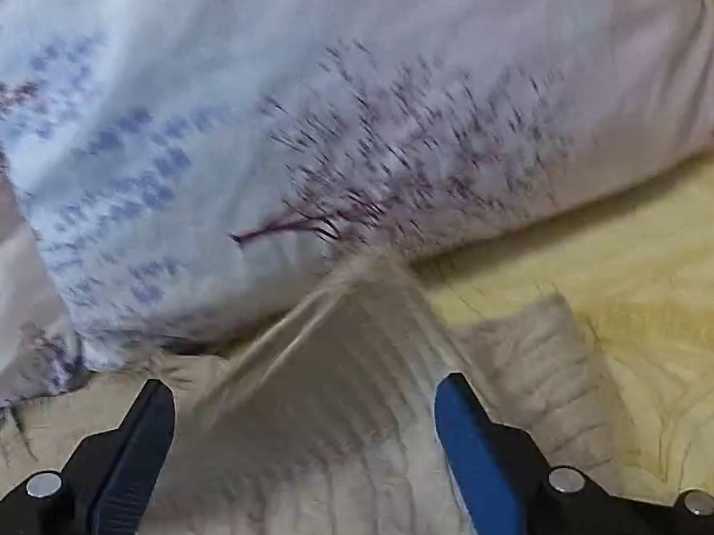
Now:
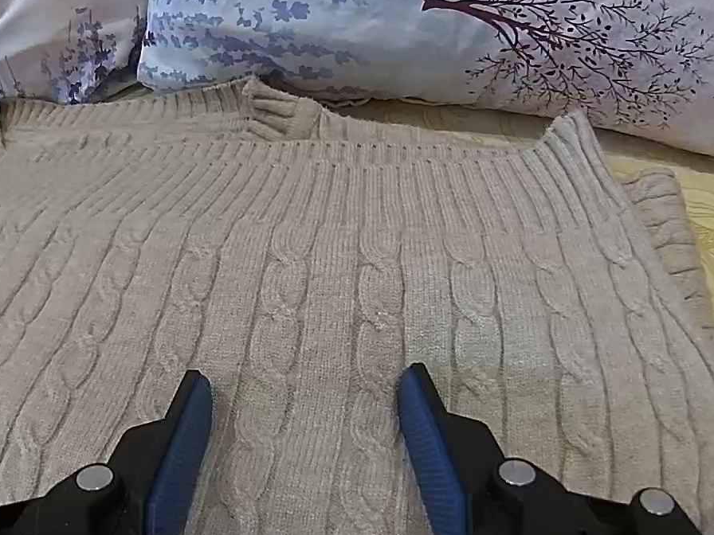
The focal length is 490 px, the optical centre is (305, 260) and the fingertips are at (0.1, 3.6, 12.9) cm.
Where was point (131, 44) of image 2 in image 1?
[75, 337]
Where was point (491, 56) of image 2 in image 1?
[325, 254]
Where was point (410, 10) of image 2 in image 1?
[231, 255]
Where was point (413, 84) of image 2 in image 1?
[281, 307]
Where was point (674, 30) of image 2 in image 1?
[498, 111]
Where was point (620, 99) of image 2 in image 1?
[484, 216]
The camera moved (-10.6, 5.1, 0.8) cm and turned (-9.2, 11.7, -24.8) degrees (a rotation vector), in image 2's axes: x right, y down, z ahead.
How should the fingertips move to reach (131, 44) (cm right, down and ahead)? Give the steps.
In image 1: (75, 337)
Lens distortion: large, but it has little effect on this depth
With the camera's turn undone = (75, 337) rotated by (9.2, -11.7, 24.8) degrees = (-56, 124)
Disparity in x = -56 - 131 = -187 px
Pixels from centre = -56 - 305 = -361 px
Depth = (focal length · move right - pixels from centre · move ahead) / disparity = (490 · (-10.6) - (-361) · 0.8) / (-187) = (-5194 - (-288.8)) / (-187) = -4905.2 / (-187) = 26.2 cm
Right of the camera ≈ -10.5 cm
Down from the camera ≈ -13.0 cm
From the fingertips = (right, down, depth) - fingertips = (-10.5, -13.0, 26.2) - (0.1, 3.6, 12.9) = (-10.6, -16.6, 13.3) cm
Between the fingers? no
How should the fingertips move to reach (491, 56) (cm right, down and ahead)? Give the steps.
In image 1: (325, 254)
Lens distortion: too large to triangulate
Depth ≈ 18.9 cm
Right of the camera ≈ 8.1 cm
Down from the camera ≈ -8.9 cm
From the fingertips = (right, down, depth) - fingertips = (8.1, -8.9, 18.9) - (0.1, 3.6, 12.9) = (8.0, -12.5, 6.0) cm
Between the fingers? no
